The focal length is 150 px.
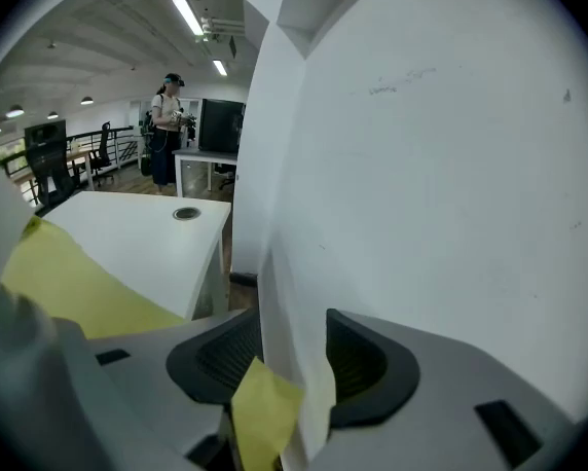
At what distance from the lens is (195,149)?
130.6cm

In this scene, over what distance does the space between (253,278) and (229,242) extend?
614mm

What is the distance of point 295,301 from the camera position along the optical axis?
1.240 ft

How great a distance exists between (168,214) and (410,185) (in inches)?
18.11

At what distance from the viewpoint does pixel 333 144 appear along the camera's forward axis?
0.813ft

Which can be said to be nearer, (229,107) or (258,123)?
(258,123)

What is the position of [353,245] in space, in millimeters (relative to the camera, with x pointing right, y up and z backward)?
(75, -12, -190)

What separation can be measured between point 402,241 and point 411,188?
47 mm

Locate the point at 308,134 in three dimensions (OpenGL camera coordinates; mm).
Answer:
(40, 266, -367)

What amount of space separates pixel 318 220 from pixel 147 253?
12.63 inches

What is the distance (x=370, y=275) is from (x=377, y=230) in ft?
0.16

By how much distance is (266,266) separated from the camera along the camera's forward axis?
809 millimetres

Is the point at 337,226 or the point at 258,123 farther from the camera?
the point at 258,123

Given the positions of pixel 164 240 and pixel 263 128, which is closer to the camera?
pixel 164 240

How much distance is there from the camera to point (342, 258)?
209 millimetres

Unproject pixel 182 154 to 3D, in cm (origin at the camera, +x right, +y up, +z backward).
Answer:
(-99.5, 73.0, -111.9)

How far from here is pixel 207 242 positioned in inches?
11.02

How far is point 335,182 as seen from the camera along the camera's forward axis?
0.24 meters

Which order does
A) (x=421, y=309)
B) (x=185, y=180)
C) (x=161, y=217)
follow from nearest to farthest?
(x=421, y=309) → (x=161, y=217) → (x=185, y=180)

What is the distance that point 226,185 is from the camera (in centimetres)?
290.6

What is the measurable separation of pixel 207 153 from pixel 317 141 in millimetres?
1389

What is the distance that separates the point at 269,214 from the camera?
837mm

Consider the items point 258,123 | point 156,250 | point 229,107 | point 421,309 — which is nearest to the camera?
point 421,309
